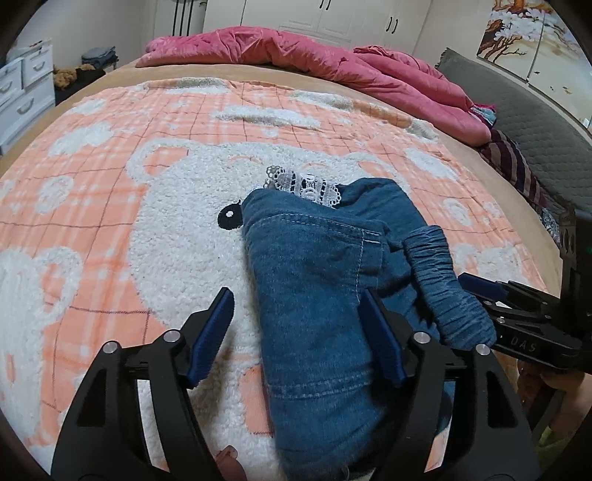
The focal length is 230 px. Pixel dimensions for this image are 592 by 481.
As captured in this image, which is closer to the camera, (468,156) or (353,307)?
(353,307)

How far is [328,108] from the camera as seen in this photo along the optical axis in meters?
0.426

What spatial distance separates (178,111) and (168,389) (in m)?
0.388

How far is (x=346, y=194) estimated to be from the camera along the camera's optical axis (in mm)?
203

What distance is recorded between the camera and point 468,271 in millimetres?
215

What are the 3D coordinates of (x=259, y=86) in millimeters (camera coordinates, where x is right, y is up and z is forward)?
(-82, 334, 425)

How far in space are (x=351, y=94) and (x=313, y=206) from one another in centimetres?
67.5

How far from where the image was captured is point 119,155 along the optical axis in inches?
8.05

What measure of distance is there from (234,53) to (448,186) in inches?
33.32

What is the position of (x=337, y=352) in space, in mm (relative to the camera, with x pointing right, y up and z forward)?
(18, -50, 88)

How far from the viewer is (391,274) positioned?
0.422 feet

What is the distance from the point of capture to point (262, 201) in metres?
0.149

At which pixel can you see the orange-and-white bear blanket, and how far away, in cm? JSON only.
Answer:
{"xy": [148, 222], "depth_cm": 16.4}

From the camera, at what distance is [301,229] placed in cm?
12.8

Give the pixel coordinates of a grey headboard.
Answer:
(518, 122)

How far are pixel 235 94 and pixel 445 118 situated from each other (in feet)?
2.625

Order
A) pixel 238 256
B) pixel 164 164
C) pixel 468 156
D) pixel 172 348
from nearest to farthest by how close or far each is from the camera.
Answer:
pixel 172 348 → pixel 238 256 → pixel 164 164 → pixel 468 156

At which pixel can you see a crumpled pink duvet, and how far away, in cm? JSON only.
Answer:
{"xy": [296, 56], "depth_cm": 64.3}

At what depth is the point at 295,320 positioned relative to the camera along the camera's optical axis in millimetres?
95

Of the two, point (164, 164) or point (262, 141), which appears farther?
point (262, 141)
